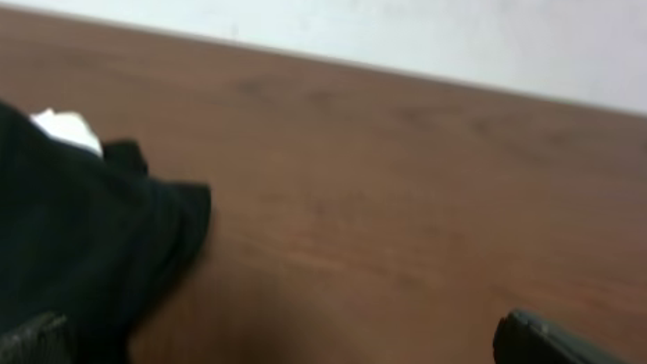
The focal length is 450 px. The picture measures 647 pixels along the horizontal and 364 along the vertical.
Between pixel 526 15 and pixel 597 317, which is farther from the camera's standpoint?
pixel 526 15

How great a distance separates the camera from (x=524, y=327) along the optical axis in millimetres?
90

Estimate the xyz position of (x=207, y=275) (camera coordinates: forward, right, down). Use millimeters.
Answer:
(337, -88, 71)

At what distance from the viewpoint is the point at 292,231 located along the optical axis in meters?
0.386

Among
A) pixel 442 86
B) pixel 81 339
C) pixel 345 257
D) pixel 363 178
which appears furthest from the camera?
pixel 442 86

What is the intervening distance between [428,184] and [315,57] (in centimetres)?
24.8

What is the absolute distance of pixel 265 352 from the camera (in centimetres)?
30.6

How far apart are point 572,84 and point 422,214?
365 millimetres

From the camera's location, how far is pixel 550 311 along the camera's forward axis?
15.23 inches

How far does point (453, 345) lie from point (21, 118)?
341mm

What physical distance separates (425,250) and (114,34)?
0.457 meters

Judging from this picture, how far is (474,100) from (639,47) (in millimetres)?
219

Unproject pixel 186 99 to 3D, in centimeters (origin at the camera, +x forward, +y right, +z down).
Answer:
(48.5, -15.1, -9.1)

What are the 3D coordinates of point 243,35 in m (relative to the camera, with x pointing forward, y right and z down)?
(0.585, -0.106, -0.193)

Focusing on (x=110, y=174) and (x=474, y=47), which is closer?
(x=110, y=174)

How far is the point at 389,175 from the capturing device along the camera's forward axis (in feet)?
1.532

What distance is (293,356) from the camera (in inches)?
12.13

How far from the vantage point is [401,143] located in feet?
1.678

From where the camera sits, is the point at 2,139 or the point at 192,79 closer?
the point at 2,139

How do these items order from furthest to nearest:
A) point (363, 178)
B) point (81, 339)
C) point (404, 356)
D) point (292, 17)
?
point (292, 17) → point (363, 178) → point (404, 356) → point (81, 339)

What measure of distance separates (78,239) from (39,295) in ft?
0.110

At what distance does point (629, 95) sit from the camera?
661 millimetres

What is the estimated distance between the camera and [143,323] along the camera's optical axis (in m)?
0.299
